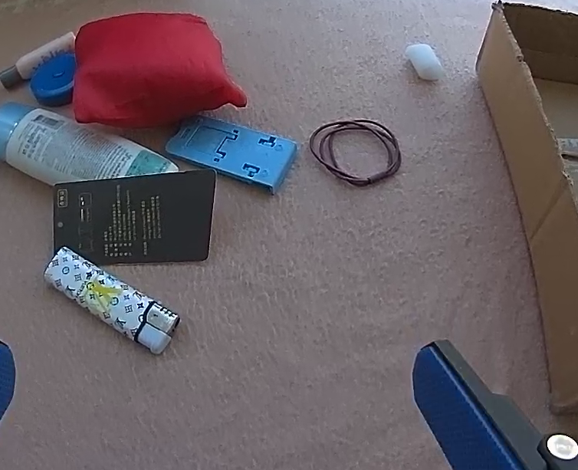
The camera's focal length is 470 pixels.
| straight-line distance the point at (527, 118) to the pinkish cloth @ (287, 303) | 171 millimetres |
| larger camera distance the point at (14, 299) or the point at (51, 446) | The point at (14, 299) |
| the pinkish cloth @ (287, 303) observed depth | 240 millimetres |
| camera depth of the point at (273, 407) | 214 millimetres |
